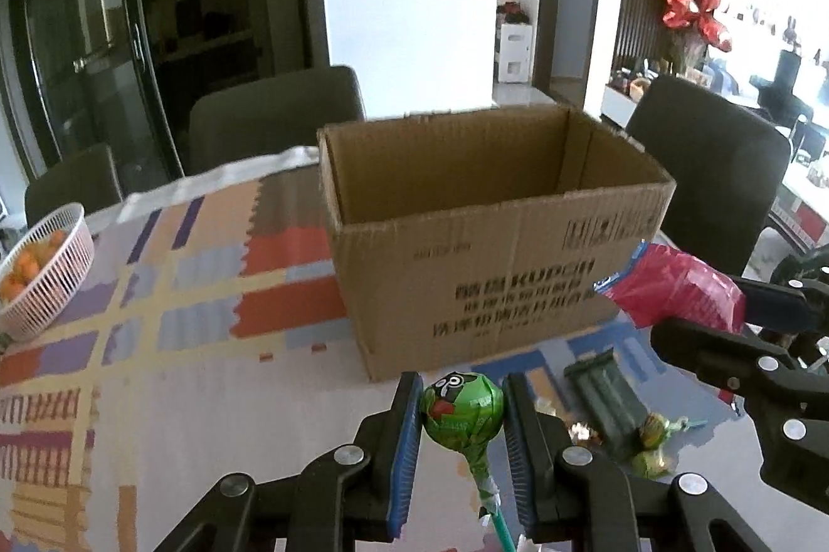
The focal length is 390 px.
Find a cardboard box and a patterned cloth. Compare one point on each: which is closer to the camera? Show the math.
Cardboard box: pixel (475, 229), depth ≈ 20.6 cm
Patterned cloth: pixel (203, 353), depth ≈ 29.9 cm
Compare the depths: 20.6 < 29.9
Closer: cardboard box
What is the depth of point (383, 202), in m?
0.34
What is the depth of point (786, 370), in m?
0.08
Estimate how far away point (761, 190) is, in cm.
53.5
